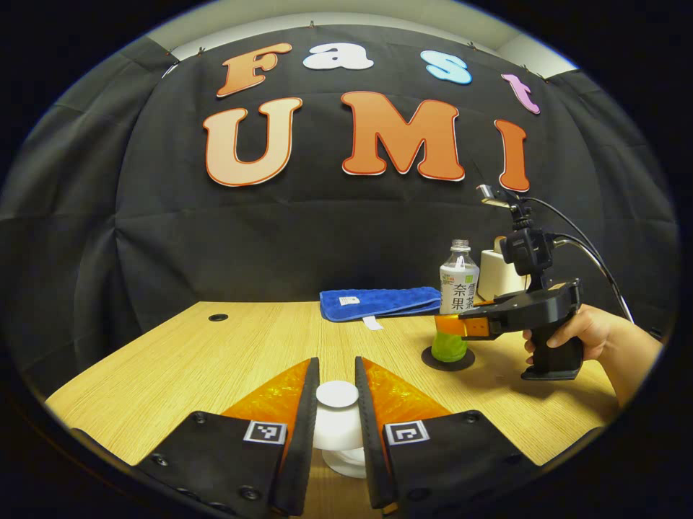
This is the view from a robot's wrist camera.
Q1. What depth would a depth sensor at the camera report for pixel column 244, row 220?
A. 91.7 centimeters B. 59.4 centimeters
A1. B. 59.4 centimeters

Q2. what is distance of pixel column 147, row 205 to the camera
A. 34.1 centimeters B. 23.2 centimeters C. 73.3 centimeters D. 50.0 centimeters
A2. D. 50.0 centimeters

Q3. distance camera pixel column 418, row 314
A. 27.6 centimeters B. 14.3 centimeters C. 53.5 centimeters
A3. C. 53.5 centimeters

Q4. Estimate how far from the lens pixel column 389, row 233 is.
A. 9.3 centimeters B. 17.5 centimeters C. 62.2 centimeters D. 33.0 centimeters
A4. C. 62.2 centimeters

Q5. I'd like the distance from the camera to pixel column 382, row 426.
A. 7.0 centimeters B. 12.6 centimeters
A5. A. 7.0 centimeters

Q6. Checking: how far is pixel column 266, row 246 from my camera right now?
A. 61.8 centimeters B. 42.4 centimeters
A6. A. 61.8 centimeters

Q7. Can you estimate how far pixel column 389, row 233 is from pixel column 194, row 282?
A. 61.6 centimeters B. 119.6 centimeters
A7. A. 61.6 centimeters

